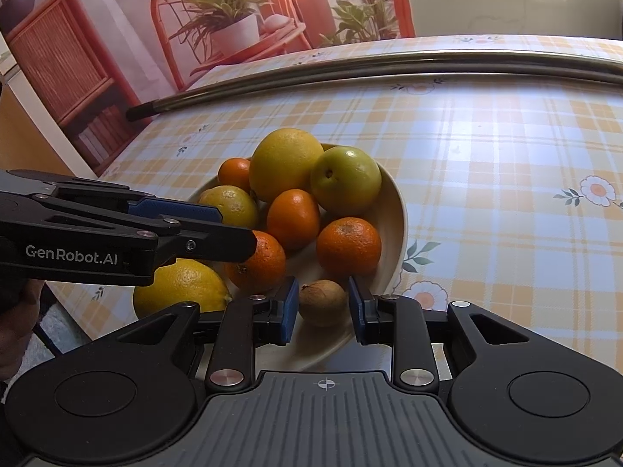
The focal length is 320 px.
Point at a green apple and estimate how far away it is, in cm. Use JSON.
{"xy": [346, 180], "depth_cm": 19.8}
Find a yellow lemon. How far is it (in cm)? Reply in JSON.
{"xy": [182, 290], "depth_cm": 16.9}
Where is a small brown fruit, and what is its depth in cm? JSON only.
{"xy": [322, 303], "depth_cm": 13.6}
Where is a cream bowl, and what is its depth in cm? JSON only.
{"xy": [394, 216], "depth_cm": 19.2}
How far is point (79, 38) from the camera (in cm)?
51.6
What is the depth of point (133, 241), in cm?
9.4
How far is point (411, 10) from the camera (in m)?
1.083
